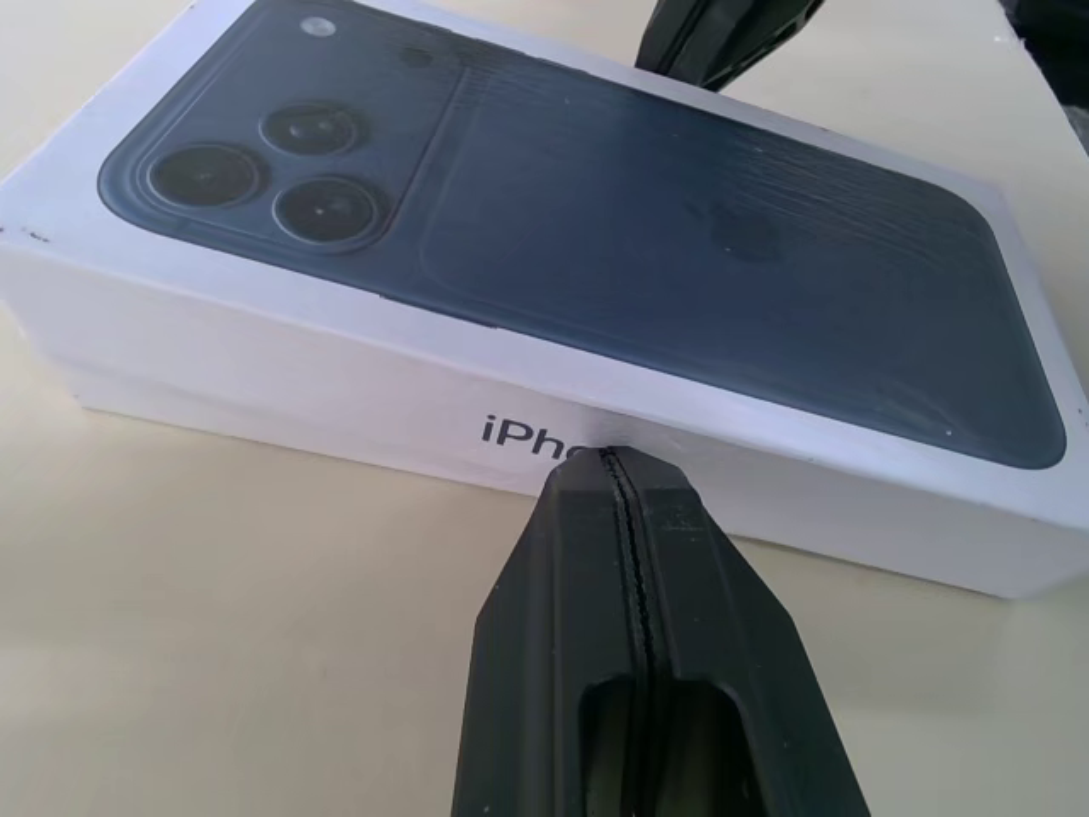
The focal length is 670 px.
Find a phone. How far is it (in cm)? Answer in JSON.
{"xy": [358, 145], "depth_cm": 10.9}
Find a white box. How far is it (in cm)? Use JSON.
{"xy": [188, 332], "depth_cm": 9.4}
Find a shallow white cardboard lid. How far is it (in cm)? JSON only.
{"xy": [55, 213], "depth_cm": 8.9}
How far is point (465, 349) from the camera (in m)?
0.091
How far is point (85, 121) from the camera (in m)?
0.099
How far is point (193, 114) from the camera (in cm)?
10.5
